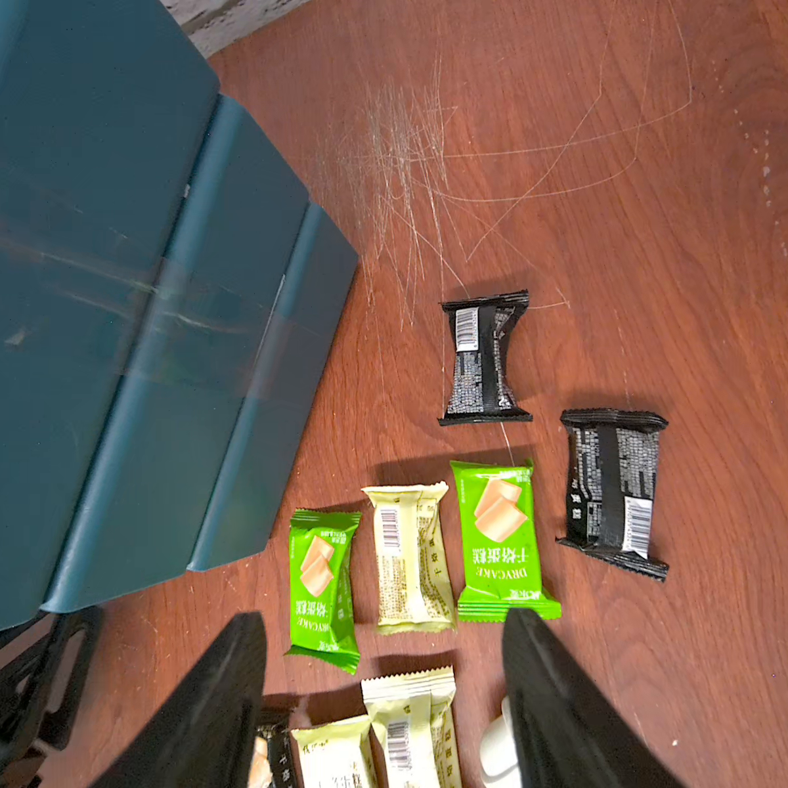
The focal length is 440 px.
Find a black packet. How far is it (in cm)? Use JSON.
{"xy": [484, 318], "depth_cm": 25.5}
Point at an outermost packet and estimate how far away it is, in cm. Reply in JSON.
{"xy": [414, 584], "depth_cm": 24.3}
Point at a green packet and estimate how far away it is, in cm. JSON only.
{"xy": [322, 616], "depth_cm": 25.9}
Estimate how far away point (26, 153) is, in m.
0.12
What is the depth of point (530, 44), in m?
0.31
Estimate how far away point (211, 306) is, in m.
0.19
